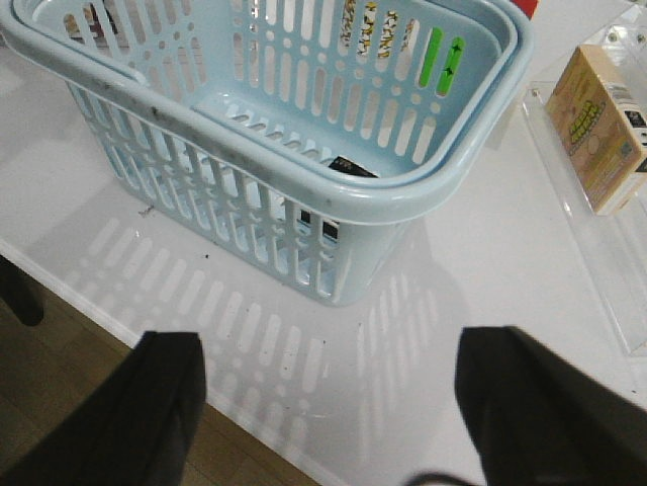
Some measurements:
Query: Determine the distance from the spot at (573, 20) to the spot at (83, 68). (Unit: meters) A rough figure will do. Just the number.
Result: 0.66
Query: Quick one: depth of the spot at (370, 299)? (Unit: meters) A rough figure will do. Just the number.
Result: 0.42
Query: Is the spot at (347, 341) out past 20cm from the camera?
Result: Yes
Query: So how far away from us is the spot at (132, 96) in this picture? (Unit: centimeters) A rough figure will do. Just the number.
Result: 27
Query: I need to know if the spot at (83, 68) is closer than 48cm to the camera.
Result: Yes
